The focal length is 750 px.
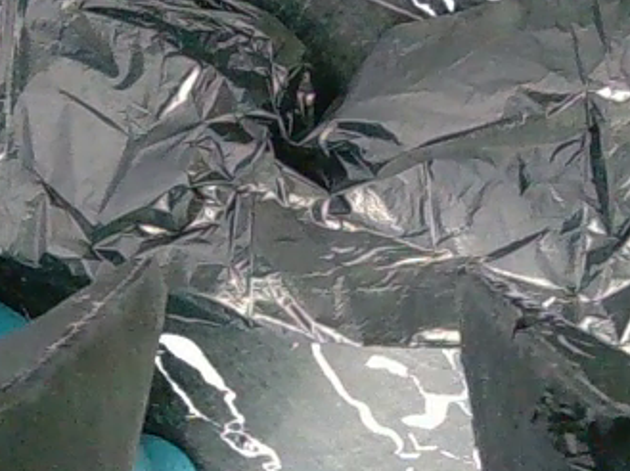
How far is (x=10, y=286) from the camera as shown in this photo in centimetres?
25.1

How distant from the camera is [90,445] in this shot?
0.107 metres

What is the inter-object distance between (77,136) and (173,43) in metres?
0.036

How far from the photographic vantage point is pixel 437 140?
6.98 inches

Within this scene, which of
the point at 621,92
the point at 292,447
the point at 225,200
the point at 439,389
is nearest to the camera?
the point at 621,92

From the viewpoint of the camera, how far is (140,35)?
185 mm

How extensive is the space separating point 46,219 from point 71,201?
0.035ft

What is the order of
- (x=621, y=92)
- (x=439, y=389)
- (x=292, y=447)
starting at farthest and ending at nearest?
(x=292, y=447) > (x=439, y=389) > (x=621, y=92)

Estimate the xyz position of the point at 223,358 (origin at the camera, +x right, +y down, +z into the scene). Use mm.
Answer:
(-30, 39, 245)

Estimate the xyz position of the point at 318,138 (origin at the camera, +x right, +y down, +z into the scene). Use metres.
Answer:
(0.001, -0.024, 0.186)

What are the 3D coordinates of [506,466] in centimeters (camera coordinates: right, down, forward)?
(2.7, 3.3, 10.9)

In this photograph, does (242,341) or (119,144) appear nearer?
(119,144)

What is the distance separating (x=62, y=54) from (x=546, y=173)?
125 millimetres

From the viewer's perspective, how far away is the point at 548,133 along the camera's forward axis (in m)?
0.171

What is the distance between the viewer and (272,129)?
18.3 cm

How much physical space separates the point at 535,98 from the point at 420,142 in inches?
1.12

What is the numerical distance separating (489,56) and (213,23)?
69 mm

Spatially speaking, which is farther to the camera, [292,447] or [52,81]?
[292,447]

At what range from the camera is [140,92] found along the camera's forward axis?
0.614 feet

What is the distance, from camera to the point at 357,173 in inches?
7.26

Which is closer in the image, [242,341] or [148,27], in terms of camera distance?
[148,27]

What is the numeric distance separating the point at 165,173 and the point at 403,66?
0.065 meters

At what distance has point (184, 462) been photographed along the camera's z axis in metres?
0.265
